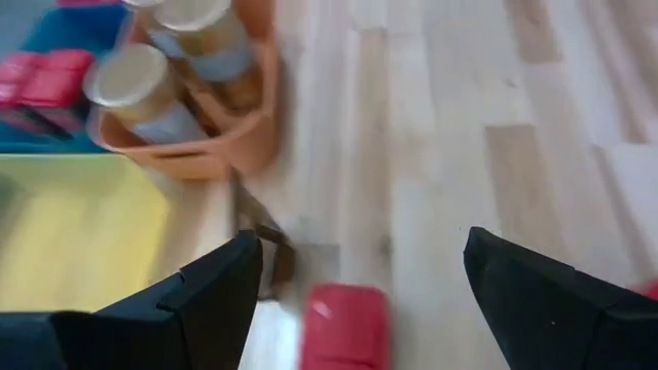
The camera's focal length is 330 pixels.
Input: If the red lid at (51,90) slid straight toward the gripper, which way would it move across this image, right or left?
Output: right
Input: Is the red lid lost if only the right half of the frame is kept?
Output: yes
